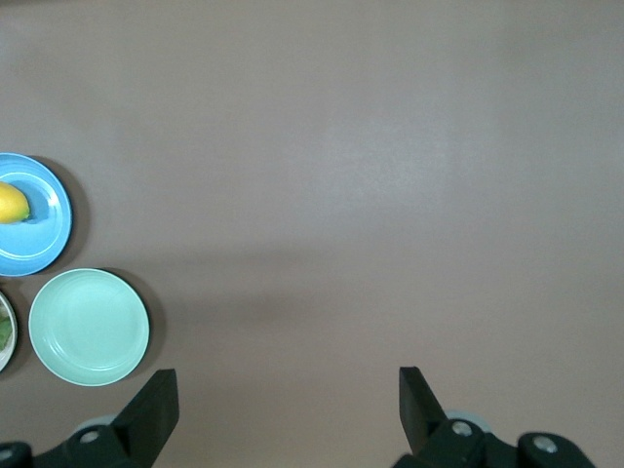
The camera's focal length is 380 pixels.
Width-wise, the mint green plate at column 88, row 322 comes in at 19.6 centimetres.
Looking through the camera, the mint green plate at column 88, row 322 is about 62.9 centimetres away.
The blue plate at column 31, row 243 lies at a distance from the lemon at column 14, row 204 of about 7.7 centimetres.
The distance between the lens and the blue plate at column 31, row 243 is 61.8 centimetres.
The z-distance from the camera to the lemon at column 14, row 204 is 57.1 centimetres.
